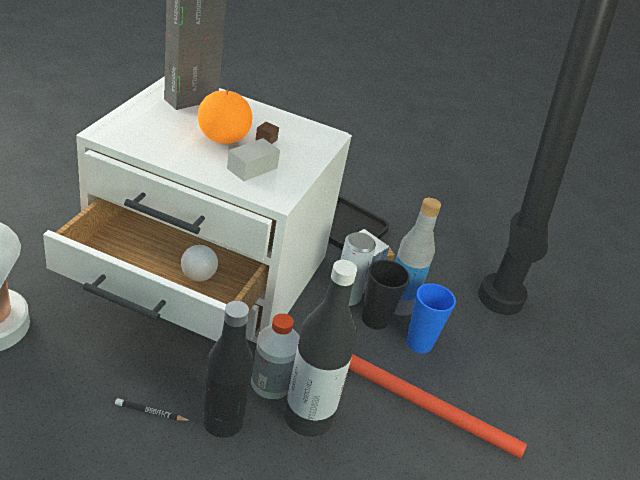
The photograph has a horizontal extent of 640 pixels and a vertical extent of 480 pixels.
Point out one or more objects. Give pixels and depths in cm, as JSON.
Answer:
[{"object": "block", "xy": [253, 159], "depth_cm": 102.3}, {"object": "cup", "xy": [429, 318], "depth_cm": 113.9}]

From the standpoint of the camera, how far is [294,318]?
1217mm

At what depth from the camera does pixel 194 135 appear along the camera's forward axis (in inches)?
43.61

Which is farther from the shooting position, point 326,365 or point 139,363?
point 139,363

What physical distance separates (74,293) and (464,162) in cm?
98.0

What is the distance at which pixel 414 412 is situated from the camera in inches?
43.34

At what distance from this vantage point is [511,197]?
1.633 m

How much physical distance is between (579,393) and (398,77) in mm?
1139

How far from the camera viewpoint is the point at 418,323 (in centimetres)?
116.0

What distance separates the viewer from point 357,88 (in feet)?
6.363

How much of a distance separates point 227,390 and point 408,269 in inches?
15.96

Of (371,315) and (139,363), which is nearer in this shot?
(139,363)

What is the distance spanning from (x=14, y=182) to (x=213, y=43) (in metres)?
0.537

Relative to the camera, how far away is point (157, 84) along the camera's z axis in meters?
1.214

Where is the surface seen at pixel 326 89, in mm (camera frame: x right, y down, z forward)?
(18, -408, 1904)

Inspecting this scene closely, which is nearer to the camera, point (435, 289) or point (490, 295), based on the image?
point (435, 289)

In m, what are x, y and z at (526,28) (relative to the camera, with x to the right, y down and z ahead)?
(0.742, -0.760, 2.528)

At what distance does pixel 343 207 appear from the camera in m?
1.489
